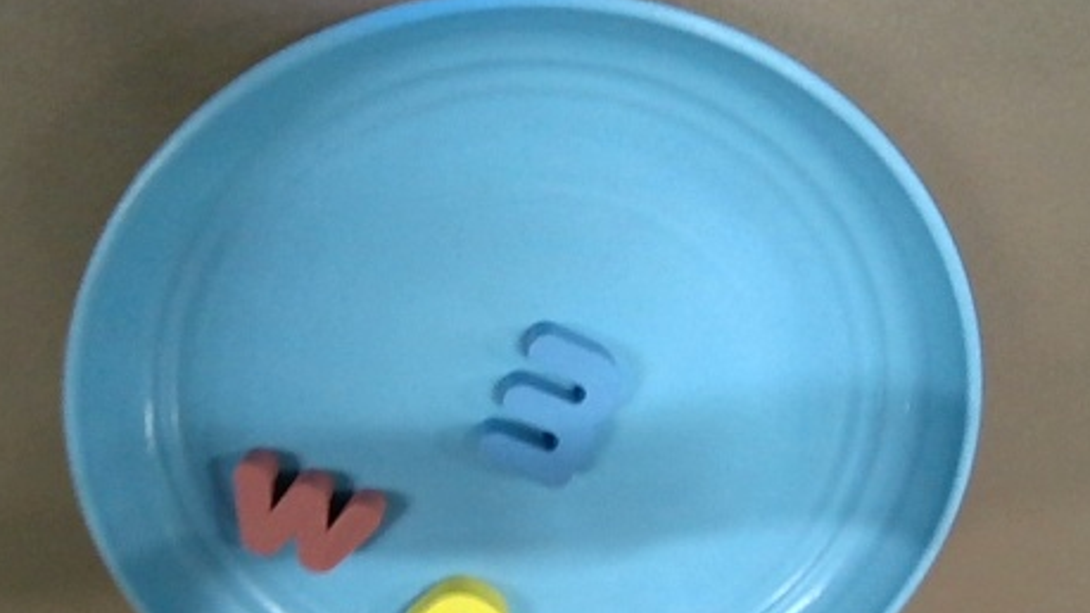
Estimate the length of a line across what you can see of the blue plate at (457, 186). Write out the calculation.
Actual span ≈ 19.1 cm
Edges: (67, 388), (979, 388)
Span in the image = 979 - 67 = 912 px
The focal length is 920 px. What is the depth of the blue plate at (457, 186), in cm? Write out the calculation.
Distance from the camera = focal length * actual span / span in the image = 920 * 19.1 / 912 = 19.3 cm
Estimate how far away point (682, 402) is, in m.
0.217
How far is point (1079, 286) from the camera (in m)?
0.218
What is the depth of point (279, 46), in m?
0.179
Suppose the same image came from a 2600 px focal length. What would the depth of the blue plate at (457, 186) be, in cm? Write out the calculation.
Distance from the camera = focal length * actual span / span in the image = 2600 * 19.1 / 912 = 54.5 cm
